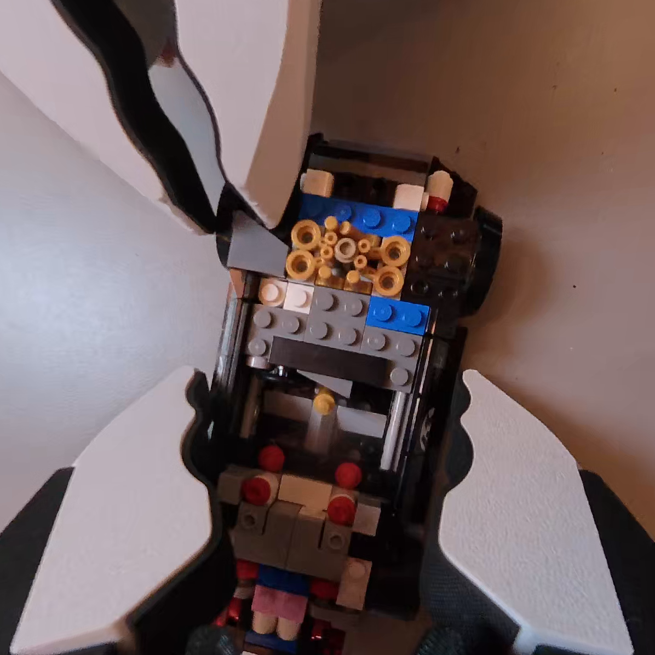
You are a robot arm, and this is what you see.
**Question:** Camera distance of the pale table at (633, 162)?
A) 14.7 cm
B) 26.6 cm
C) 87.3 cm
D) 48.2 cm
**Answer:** A

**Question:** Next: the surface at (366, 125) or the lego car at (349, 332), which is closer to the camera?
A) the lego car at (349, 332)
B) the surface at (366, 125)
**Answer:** A

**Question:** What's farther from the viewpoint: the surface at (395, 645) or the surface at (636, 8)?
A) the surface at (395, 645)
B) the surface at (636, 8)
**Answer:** B

